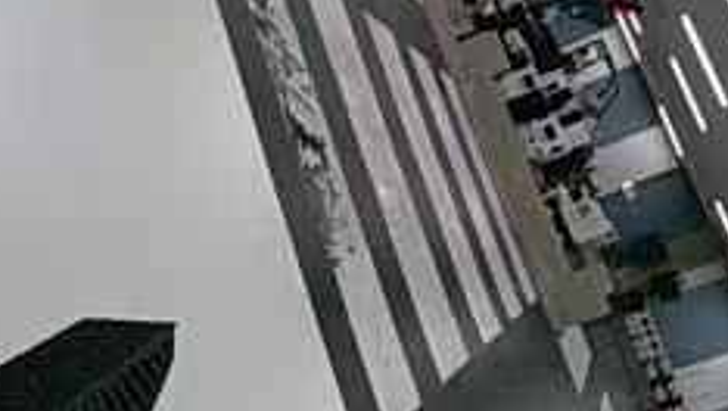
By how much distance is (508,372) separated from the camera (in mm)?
4308

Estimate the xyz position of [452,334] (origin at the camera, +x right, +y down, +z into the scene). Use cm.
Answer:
(46.9, 66.7, 357.1)

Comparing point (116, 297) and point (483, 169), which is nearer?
point (116, 297)

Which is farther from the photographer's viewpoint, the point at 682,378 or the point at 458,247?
the point at 682,378

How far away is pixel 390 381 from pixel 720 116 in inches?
301.78

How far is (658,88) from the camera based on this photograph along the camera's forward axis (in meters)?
12.787

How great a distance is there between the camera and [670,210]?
14105mm

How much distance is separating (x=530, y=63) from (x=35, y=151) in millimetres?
9315

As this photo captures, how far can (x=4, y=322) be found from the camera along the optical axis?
0.351 meters

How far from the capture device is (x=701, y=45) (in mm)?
7883

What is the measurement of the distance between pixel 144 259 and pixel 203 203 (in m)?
0.094

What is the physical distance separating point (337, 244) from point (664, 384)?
13368 mm

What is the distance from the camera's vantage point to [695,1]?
721.0cm

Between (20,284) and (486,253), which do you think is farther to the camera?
(486,253)

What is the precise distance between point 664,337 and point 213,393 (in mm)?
15208

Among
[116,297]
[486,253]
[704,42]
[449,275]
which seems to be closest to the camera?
[116,297]

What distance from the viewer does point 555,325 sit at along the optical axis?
6.410 metres

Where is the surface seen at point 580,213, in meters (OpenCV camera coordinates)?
(2.933, 0.105, 8.987)

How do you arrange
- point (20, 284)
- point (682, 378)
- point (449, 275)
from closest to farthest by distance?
point (20, 284)
point (449, 275)
point (682, 378)

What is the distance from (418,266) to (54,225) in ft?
10.120

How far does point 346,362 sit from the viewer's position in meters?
2.376

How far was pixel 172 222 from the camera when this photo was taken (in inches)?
19.59

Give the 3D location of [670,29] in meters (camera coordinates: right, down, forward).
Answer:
(4.421, -2.526, 9.207)
